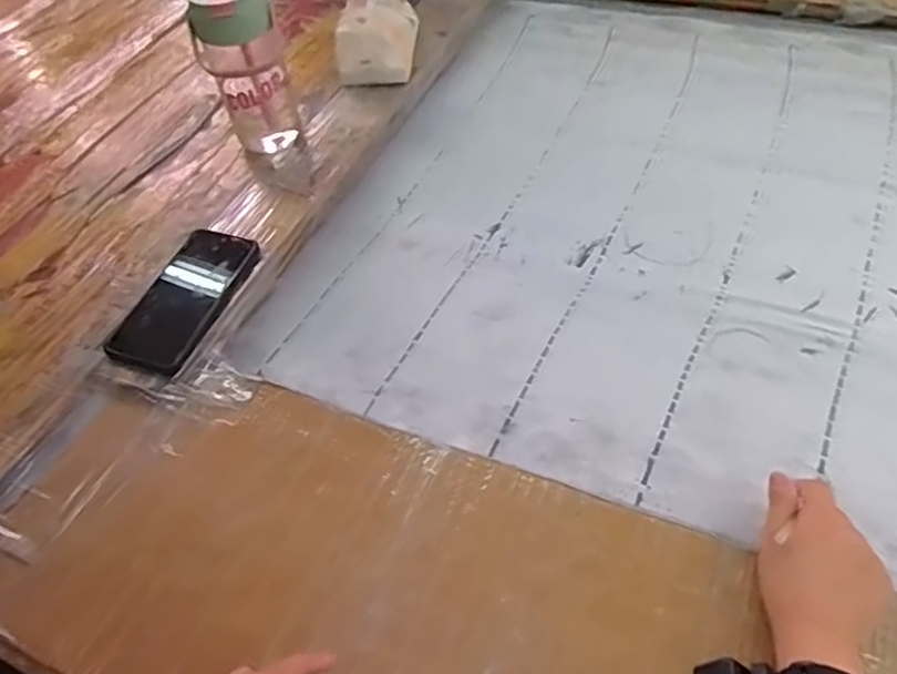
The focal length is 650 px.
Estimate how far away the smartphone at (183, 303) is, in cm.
63.6
